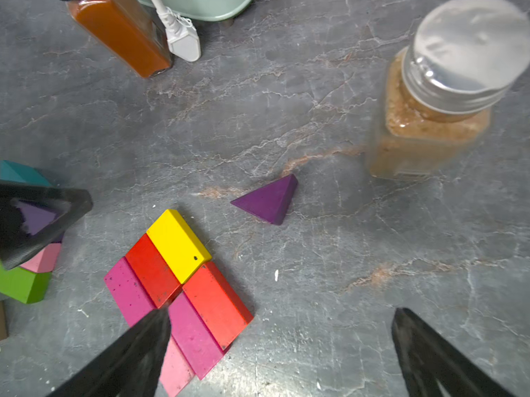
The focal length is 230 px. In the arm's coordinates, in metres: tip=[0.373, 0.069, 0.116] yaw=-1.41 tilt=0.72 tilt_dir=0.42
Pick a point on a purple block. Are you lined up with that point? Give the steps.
Purple block: pixel (36, 216)
Going straight down, the gripper lands at: (310, 282)
Error right in the image: about -0.295 m
Error up in the image: about 0.054 m
Image right, in the arm's axes = (cos(yaw), sin(yaw)) = (cos(-1.41), sin(-1.41)) = (0.160, -0.987)
Image up, in the arm's axes = (-sin(yaw), cos(yaw)) = (0.987, 0.160)
Move = error right * image right + error up * image up = -0.295 * (0.160, -0.987) + 0.054 * (0.987, 0.160) = (0.006, 0.300) m
New position = tip + move = (0.373, 0.069) + (0.006, 0.300) = (0.379, 0.369) m
Distance to move = sqrt(0.006^2 + 0.300^2) = 0.300 m
Lined up (within 0.02 m)? 0.300 >= 0.02, so no
